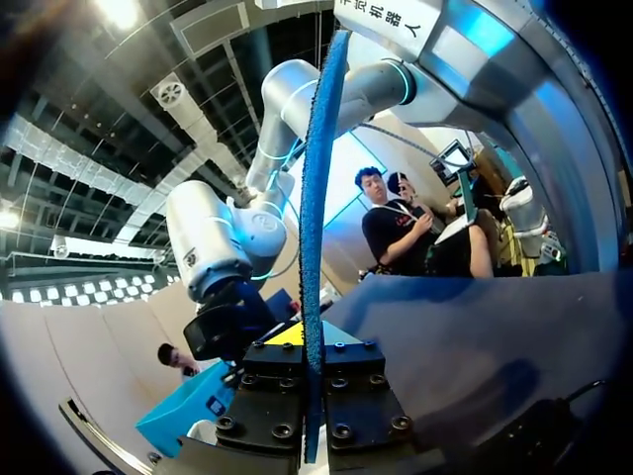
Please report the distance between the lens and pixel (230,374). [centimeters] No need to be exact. 20 cm
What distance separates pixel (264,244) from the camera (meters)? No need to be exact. 0.34 m
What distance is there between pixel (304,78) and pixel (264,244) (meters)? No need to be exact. 0.31 m
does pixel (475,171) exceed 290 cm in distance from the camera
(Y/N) N
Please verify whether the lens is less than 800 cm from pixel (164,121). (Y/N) Y
